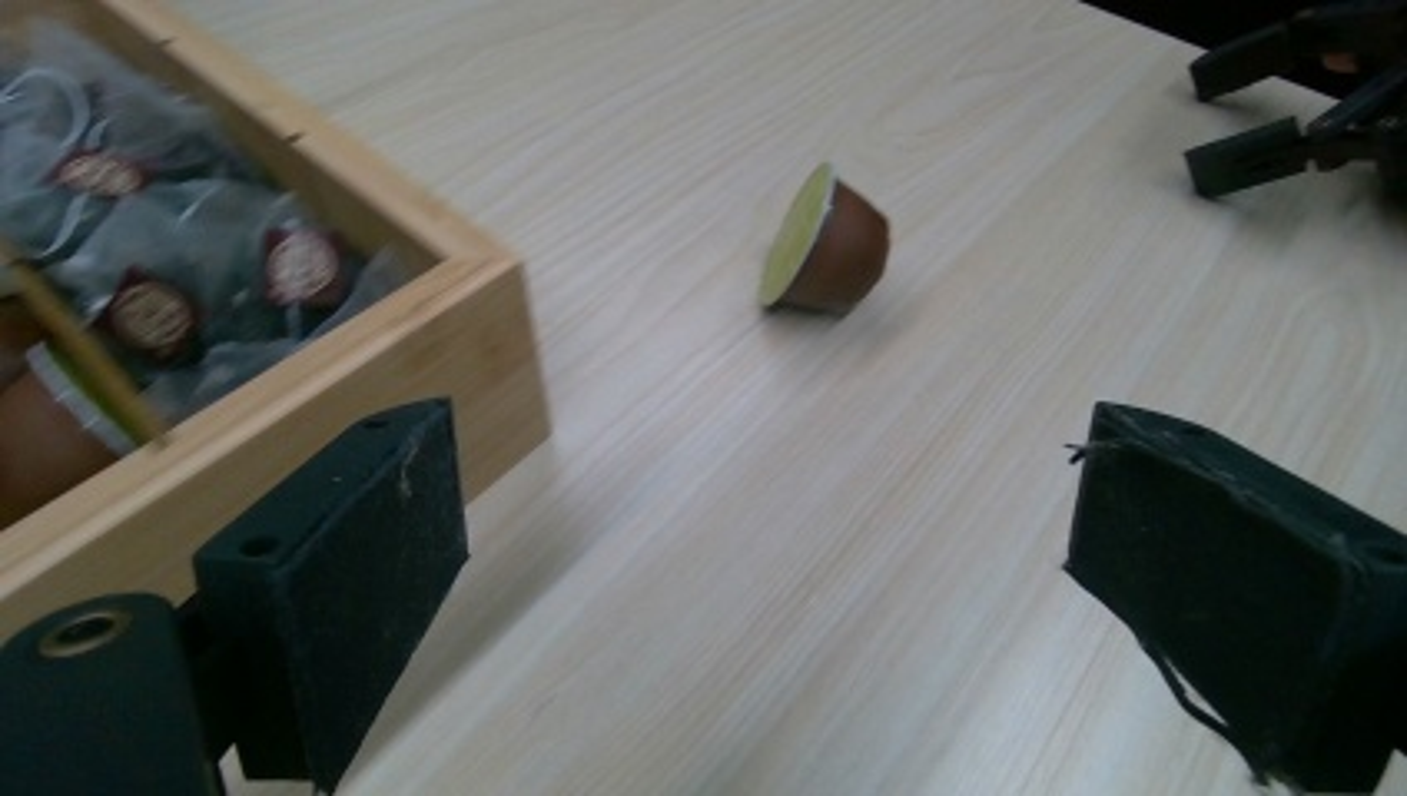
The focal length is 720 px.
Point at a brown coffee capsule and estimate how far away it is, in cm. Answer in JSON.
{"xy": [827, 257], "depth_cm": 23.7}
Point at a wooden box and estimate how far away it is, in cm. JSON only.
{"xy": [443, 339], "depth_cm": 16.4}
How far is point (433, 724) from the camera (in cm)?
17.5
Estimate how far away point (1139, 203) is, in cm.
32.4
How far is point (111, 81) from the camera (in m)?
0.228
